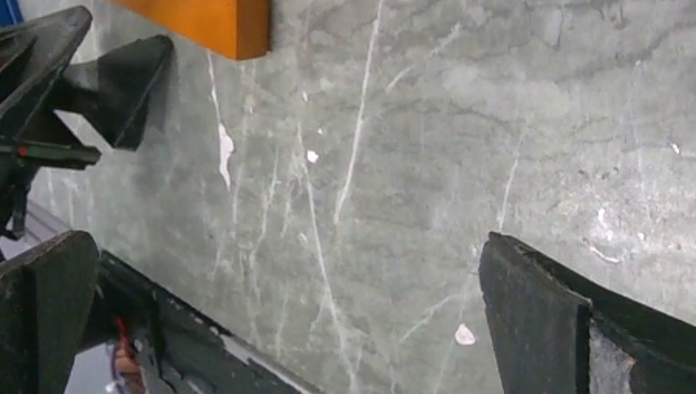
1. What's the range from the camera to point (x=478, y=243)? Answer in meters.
0.251 metres
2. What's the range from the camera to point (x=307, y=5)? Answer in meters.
0.287 metres
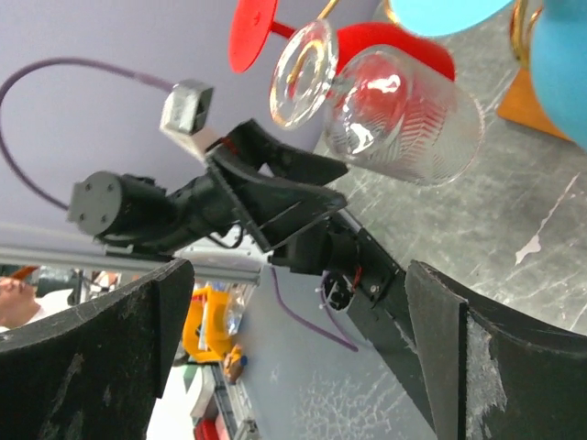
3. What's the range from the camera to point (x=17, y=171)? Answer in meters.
0.711 metres
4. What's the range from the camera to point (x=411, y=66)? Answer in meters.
0.214 metres
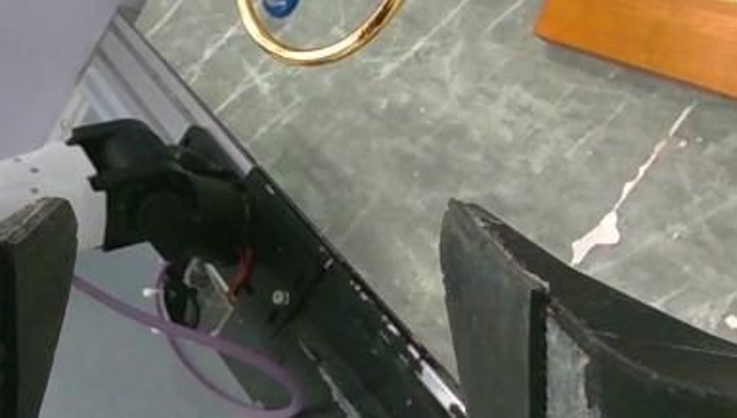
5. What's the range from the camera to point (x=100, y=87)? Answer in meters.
0.813 metres
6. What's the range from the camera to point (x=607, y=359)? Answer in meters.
0.081 metres
